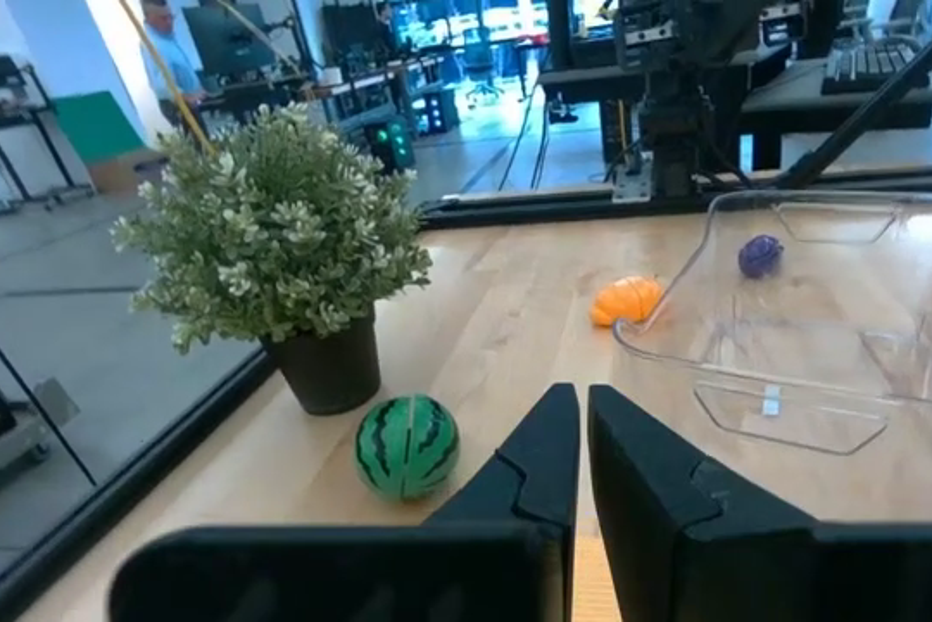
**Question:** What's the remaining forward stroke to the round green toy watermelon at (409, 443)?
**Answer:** That'd be 17.4 cm.

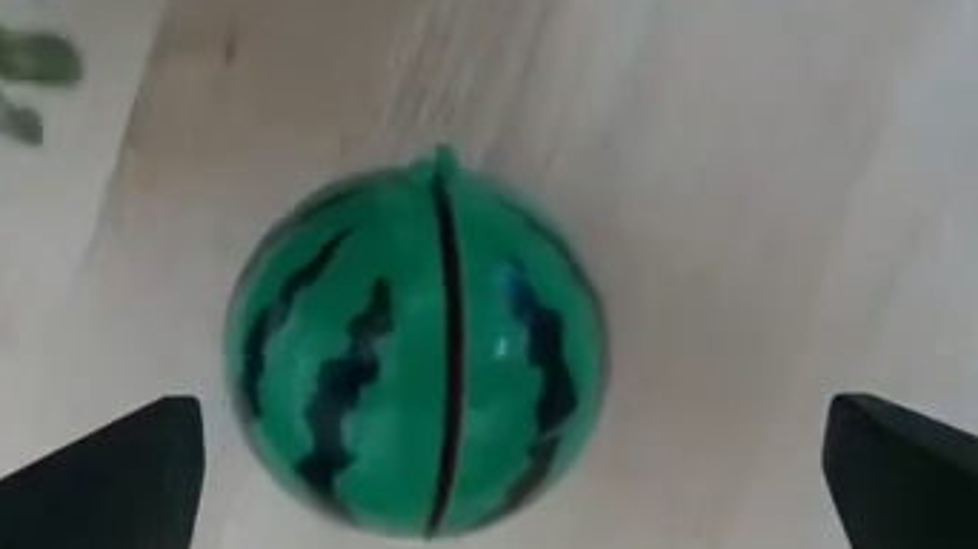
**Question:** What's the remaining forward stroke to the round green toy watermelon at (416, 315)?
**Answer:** That'd be 2.4 cm.

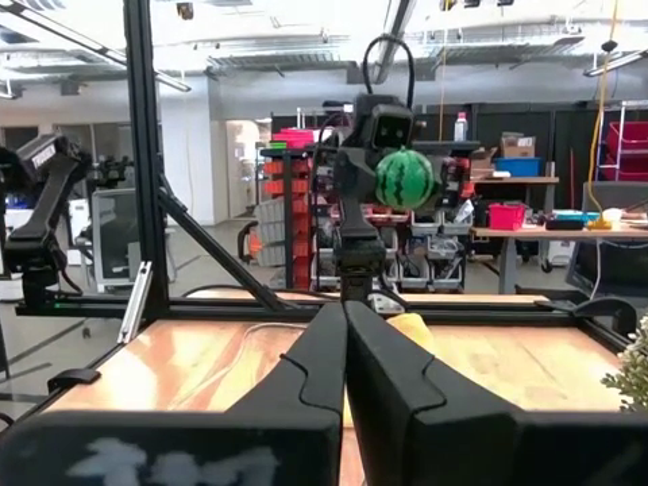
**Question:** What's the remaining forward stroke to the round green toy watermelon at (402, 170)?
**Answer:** That'd be 36.8 cm.

